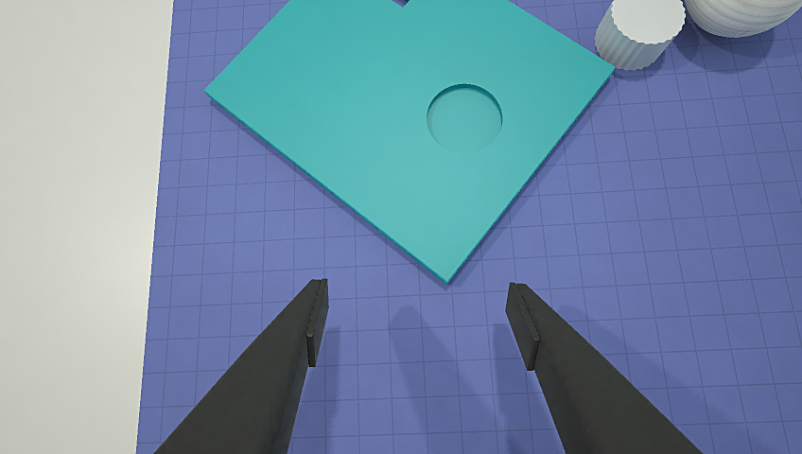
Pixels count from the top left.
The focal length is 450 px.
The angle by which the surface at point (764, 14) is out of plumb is 13 deg.
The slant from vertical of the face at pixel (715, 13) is 1 deg.
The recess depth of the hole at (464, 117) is 0.3 centimetres.
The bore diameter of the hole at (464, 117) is 3.3 centimetres.
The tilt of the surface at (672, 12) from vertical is 90 deg.
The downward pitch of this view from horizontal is 77 deg.
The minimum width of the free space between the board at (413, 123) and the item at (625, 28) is 0.5 centimetres.
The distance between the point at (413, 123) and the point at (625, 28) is 9.7 centimetres.
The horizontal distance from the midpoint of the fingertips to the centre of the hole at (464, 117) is 8.1 centimetres.
